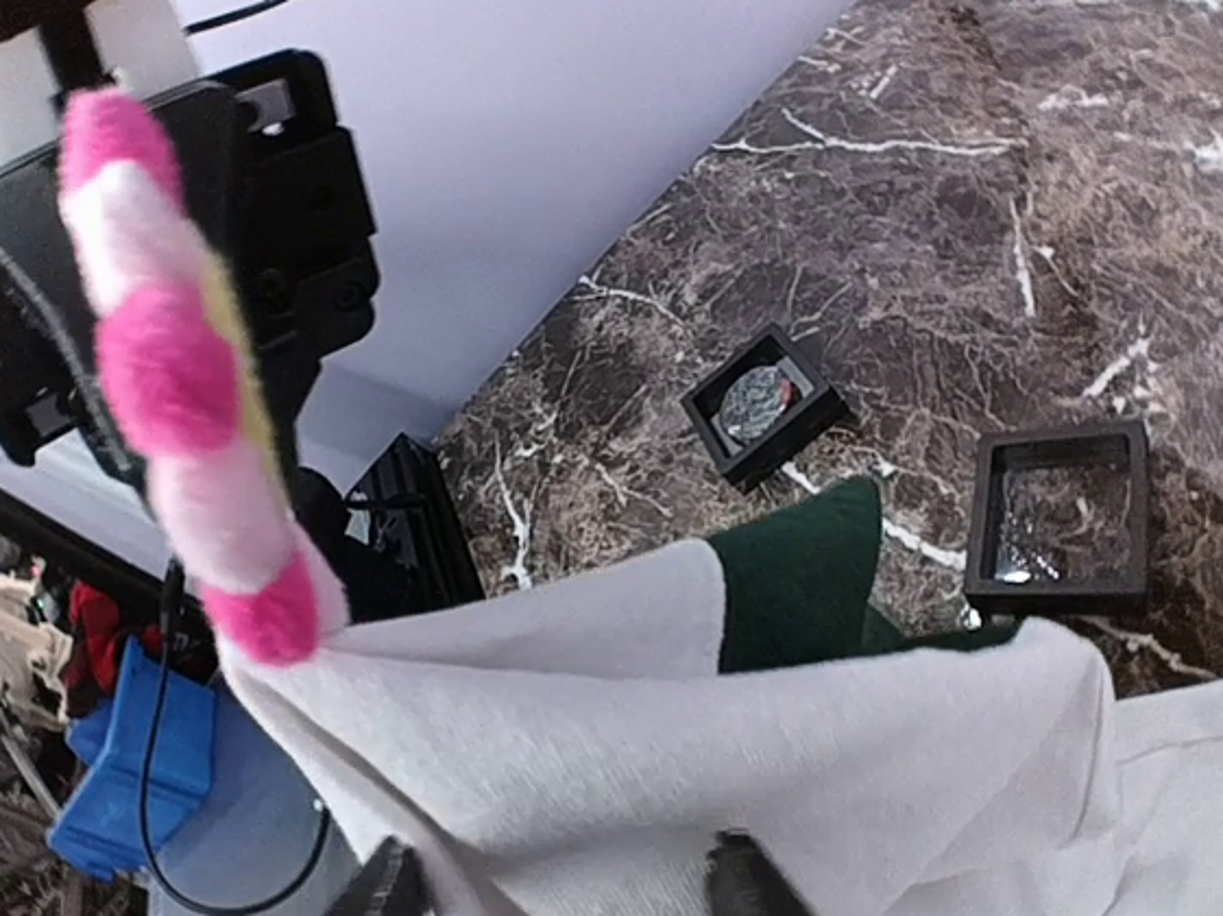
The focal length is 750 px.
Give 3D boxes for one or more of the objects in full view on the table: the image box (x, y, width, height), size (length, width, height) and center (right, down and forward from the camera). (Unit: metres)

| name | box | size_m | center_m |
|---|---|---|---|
| black square box | [964, 421, 187, 194] | [0.070, 0.068, 0.019] | [0.168, 0.023, 0.242] |
| black square box | [682, 325, 166, 168] | [0.074, 0.072, 0.019] | [0.078, -0.027, 0.381] |

